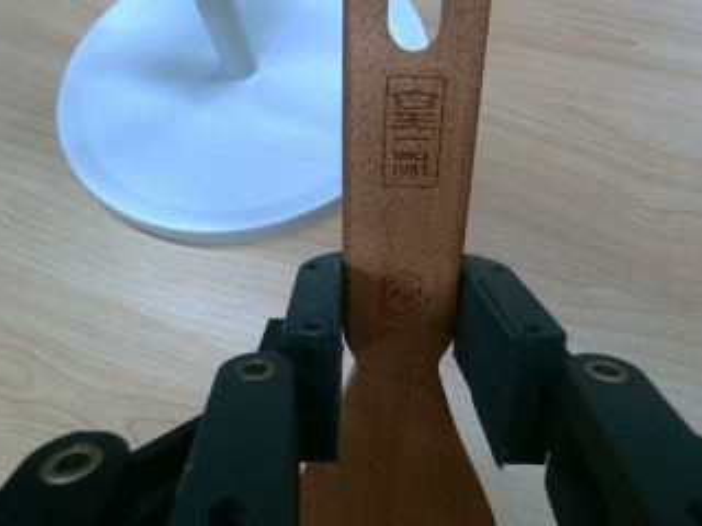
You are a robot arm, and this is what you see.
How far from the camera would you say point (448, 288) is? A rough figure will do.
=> Approximately 0.10 metres.
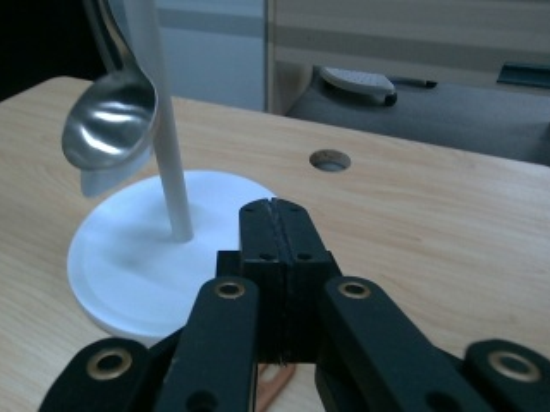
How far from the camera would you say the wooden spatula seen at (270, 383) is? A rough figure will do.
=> Approximately 0.24 metres.
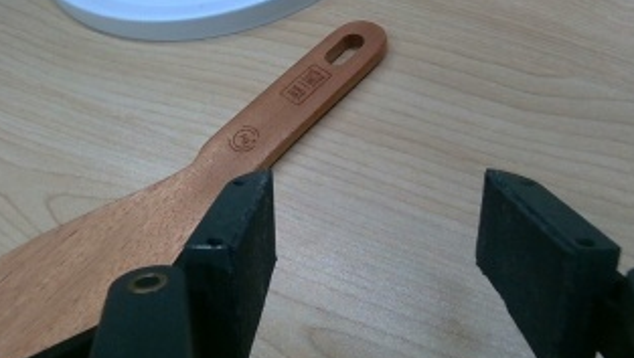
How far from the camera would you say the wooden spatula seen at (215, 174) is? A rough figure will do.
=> Approximately 0.16 metres.
